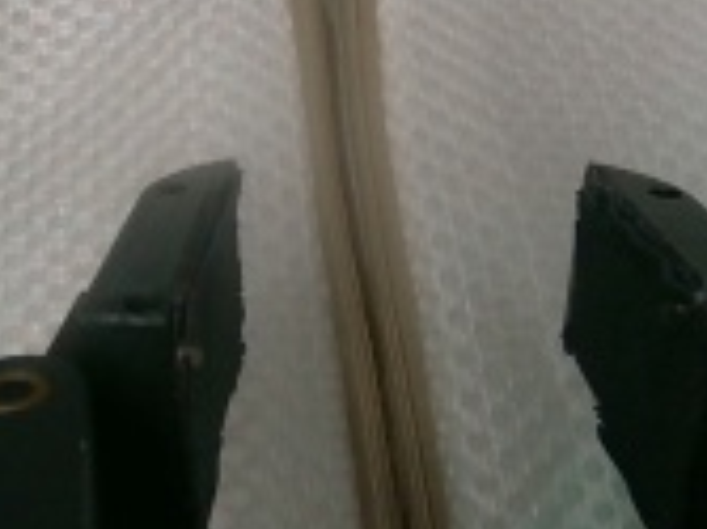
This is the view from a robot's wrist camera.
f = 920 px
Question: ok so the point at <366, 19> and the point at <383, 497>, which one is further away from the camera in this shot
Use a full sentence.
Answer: Between the point at <366, 19> and the point at <383, 497>, the greater distance from the camera belongs to the point at <366, 19>.

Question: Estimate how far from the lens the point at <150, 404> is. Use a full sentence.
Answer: The point at <150, 404> appears at a camera distance of 7.4 cm.

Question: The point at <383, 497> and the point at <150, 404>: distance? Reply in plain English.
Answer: Straight-line distance, the point at <383, 497> to the point at <150, 404>: 6.1 cm.

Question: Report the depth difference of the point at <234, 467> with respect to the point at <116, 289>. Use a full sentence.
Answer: The depth offset of the point at <234, 467> relative to the point at <116, 289> is 5.3 cm.

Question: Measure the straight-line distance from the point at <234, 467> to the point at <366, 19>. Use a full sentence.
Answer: Taking depth into account, the point at <234, 467> and the point at <366, 19> are 7.3 cm apart.

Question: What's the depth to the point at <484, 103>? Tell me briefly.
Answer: The point at <484, 103> sits 14.6 cm from the camera.

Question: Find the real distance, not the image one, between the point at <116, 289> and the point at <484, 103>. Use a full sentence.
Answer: Between the point at <116, 289> and the point at <484, 103>, the distance is 8.4 cm.

